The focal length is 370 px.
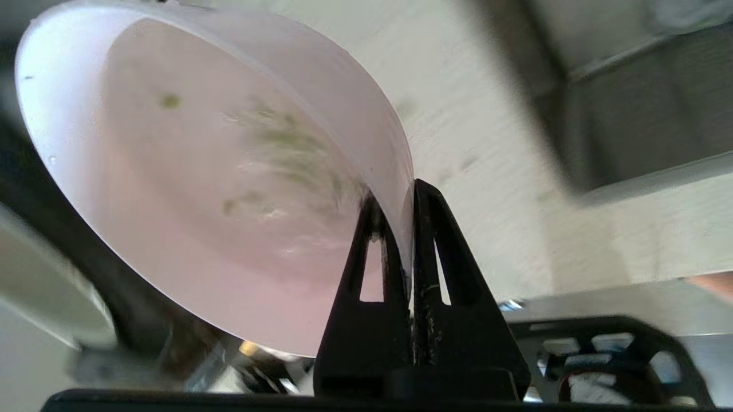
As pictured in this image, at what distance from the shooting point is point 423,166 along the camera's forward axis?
1.103 feet

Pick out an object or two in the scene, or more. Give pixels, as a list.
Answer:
- pink-white bowl [200, 189]
